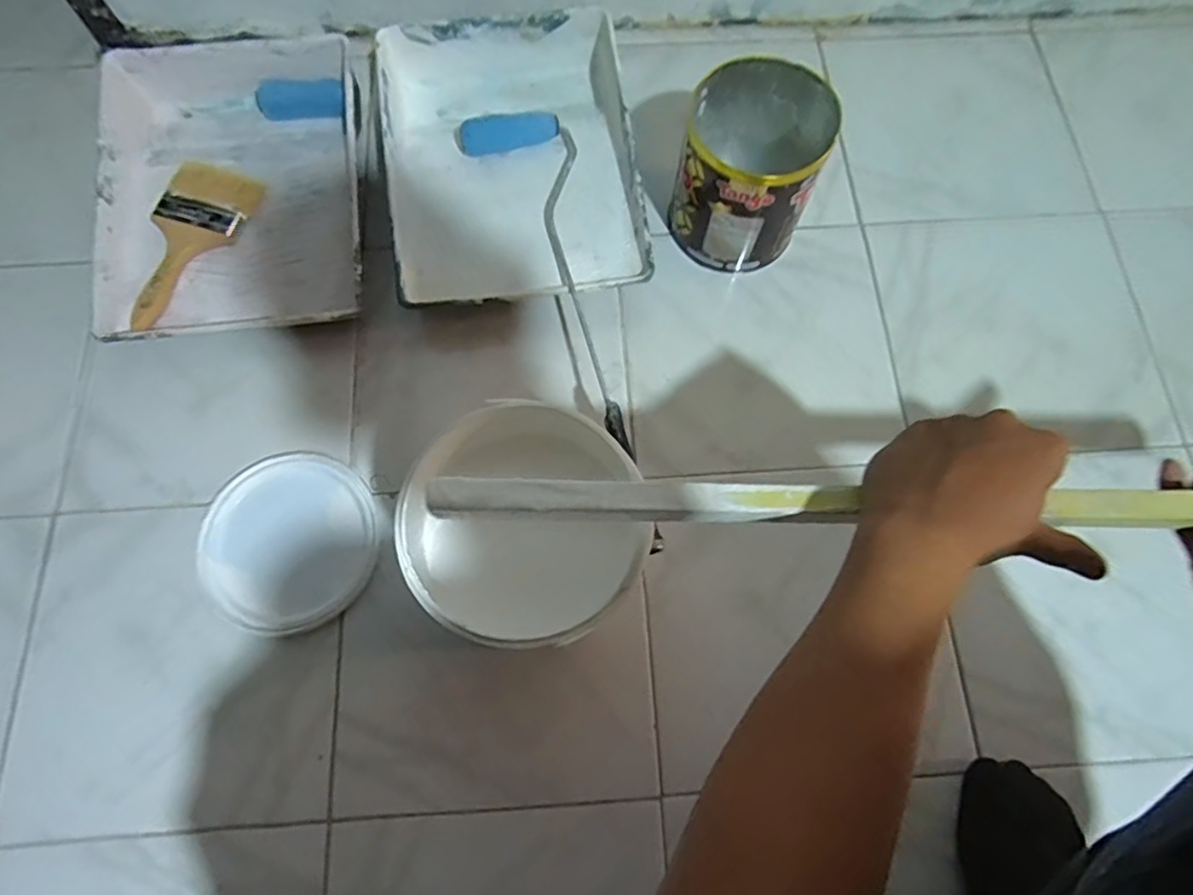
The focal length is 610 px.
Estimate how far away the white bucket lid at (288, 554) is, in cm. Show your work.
Edges: (288, 452), (288, 635)
Real span parallel to the image plane ≈ 18.5 cm
Span in pixels = 635 - 452 = 183 px
Distance = focal length · real span / span in pixels = 610 · 18.5 / 183 = 61.7 cm
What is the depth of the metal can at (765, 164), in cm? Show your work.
Edges: (778, 58), (730, 272)
Real span parallel to the image plane ≈ 24.8 cm
Span in pixels = √((778 - 730)² + (272 - 58)²) = 219 px
Distance = focal length · real span / span in pixels = 610 · 24.8 / 219 = 69.1 cm
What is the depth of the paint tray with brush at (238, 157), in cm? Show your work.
Edges: (226, 42), (226, 330)
Real span parallel to the image plane ≈ 34.1 cm
Span in pixels = 330 - 42 = 288 px
Distance = focal length · real span / span in pixels = 610 · 34.1 / 288 = 72.2 cm
